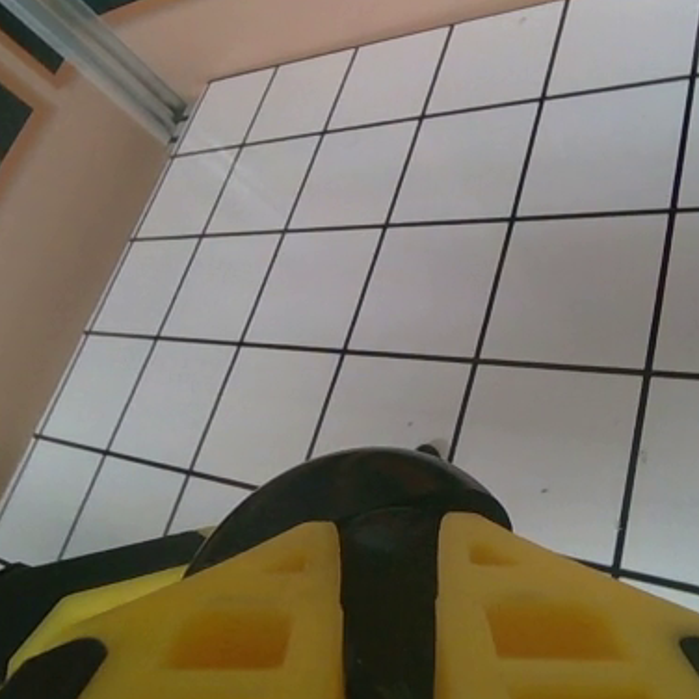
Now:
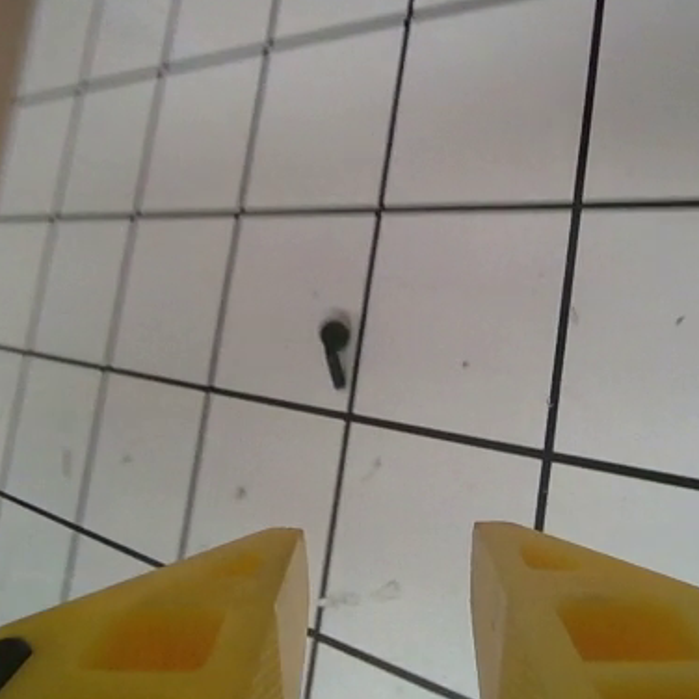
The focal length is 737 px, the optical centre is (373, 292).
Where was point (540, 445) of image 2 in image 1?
[609, 562]
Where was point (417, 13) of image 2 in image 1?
[519, 219]
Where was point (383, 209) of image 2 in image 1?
[479, 360]
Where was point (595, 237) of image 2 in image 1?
[661, 398]
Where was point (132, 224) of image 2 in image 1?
[240, 348]
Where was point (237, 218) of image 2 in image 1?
[342, 355]
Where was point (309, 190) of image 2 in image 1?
[412, 339]
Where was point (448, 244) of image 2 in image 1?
[535, 393]
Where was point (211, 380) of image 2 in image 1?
hidden
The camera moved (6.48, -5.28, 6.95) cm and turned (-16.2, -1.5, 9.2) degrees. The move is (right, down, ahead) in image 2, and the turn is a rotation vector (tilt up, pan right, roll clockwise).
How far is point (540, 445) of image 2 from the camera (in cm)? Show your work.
Match in image 1: (609, 562)
Lens distortion: small
With the camera's turn undone = (609, 562) rotated by (16.2, 1.5, -9.2) degrees = (640, 305)
Parallax in y = 305 - 445 = -140 px
Pixels from centre = 305 - 292 = 13 px
Depth = (focal length * move down - pixels from centre * move ahead) / parallax = (737 * (-5.28) - 13 * 6.95) / (-140) = (-3891.36 - 90.35) / (-140) = -3981.71 / (-140) = 28.4 cm
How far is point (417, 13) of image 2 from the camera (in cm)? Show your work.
Match in image 1: (519, 219)
Lens distortion: small
With the camera's turn undone = (519, 219) rotated by (16.2, 1.5, -9.2) degrees = (519, -31)
Parallax in x = 519 - 417 = 102 px
Pixels from centre = 519 - 373 = 146 px
Depth = (focal length * move right - pixels from centre * move ahead) / parallax = (737 * 6.48 - 146 * 6.95) / 102 = (4775.76 - 1014.7) / 102 = 3761.06 / 102 = 36.9 cm
